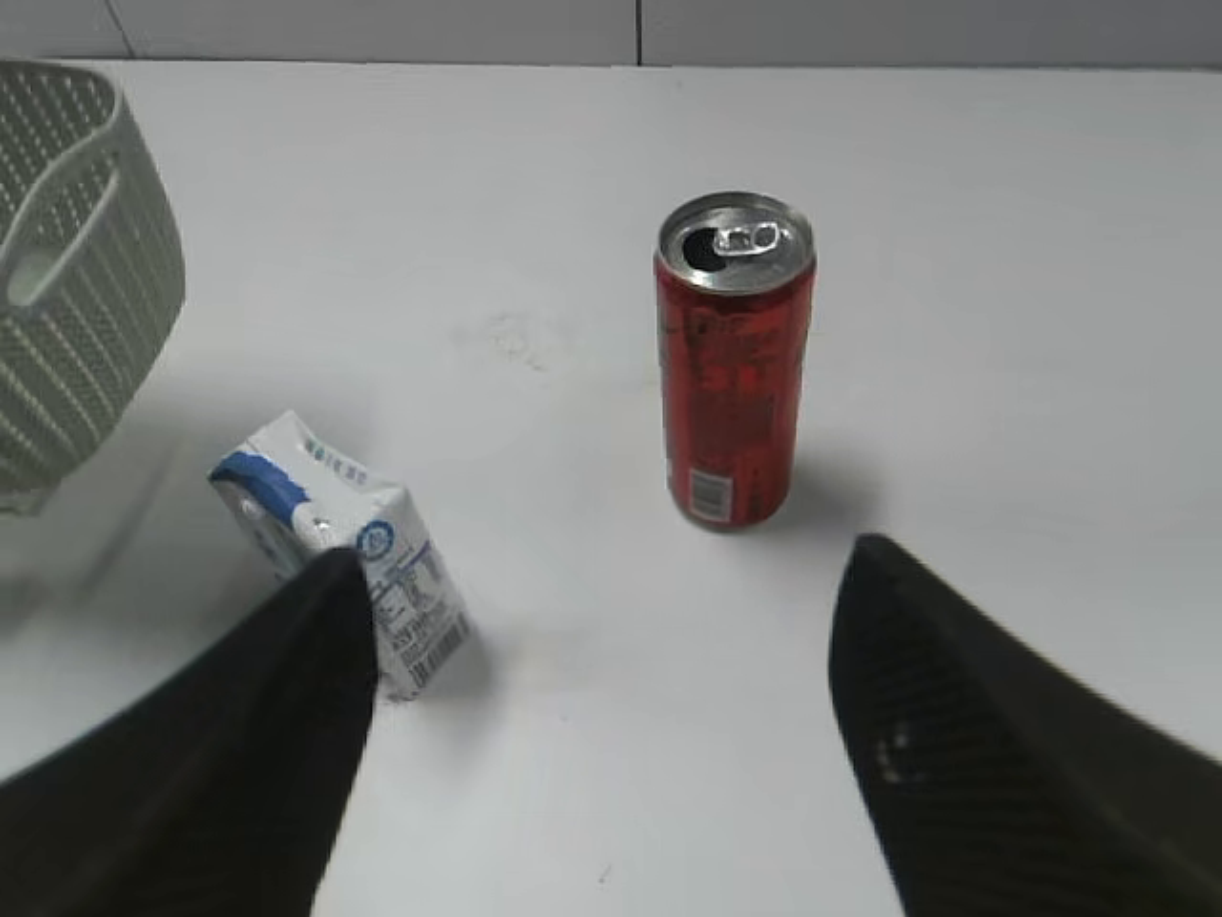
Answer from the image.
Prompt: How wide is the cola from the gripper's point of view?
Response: 52 mm

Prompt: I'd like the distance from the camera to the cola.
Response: 328 mm

